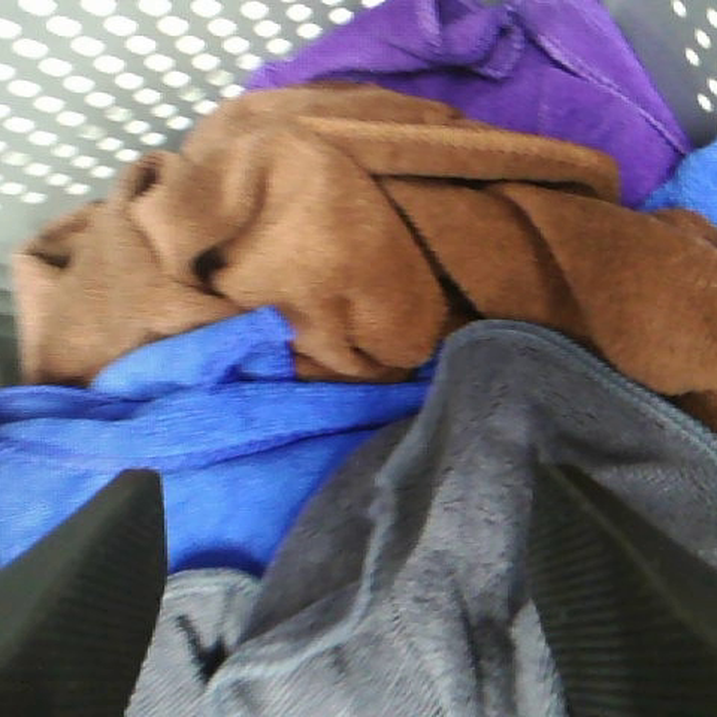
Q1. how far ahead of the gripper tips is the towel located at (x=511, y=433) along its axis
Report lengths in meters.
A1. roughly 0.074 m

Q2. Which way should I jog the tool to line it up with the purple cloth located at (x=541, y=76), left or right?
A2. right

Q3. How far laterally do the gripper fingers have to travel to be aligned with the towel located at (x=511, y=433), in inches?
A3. right: 1.8 in

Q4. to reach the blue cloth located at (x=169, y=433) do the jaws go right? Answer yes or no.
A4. no

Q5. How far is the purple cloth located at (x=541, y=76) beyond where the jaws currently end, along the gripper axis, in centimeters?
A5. roughly 13.6 cm

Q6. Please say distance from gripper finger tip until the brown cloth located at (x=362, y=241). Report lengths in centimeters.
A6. roughly 8.3 cm

